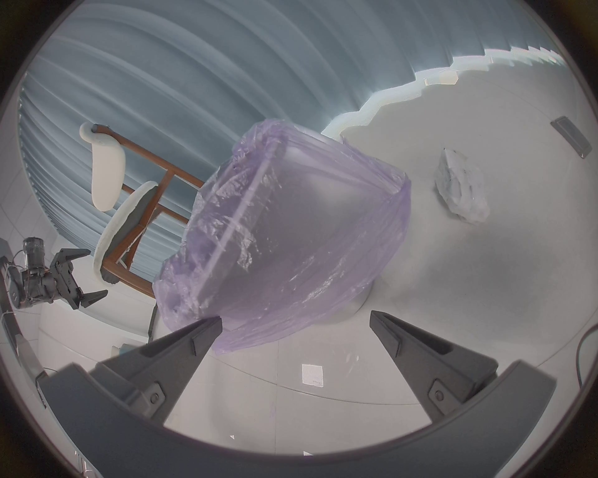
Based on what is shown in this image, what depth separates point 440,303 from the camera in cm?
15.9

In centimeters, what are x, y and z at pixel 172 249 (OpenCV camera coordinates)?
(-118.8, 9.9, 127.7)

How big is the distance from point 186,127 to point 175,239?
100.0 centimetres

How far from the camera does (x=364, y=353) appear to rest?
195 millimetres

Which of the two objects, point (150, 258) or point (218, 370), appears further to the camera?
point (150, 258)

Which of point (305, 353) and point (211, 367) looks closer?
point (305, 353)

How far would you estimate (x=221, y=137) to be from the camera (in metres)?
0.58

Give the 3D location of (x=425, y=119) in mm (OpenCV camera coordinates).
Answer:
(326, -305, 281)

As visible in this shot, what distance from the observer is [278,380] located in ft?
0.84

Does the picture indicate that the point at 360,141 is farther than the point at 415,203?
Yes

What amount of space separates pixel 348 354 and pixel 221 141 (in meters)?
0.82

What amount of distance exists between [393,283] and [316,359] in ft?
0.59

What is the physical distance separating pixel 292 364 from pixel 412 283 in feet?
0.83

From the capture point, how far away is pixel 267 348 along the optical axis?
0.31m

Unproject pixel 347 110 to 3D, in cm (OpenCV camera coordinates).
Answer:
(18.1, -47.6, 48.4)

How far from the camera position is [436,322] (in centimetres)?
15.2

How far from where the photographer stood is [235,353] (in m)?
0.38

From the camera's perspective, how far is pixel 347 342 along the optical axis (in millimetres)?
221

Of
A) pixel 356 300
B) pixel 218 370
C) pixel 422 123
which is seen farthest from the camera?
pixel 218 370

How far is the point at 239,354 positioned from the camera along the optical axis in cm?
36.4

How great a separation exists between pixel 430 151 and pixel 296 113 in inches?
17.73

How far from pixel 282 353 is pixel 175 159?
898 mm

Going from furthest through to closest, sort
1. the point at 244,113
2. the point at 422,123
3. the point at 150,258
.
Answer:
the point at 150,258 → the point at 244,113 → the point at 422,123
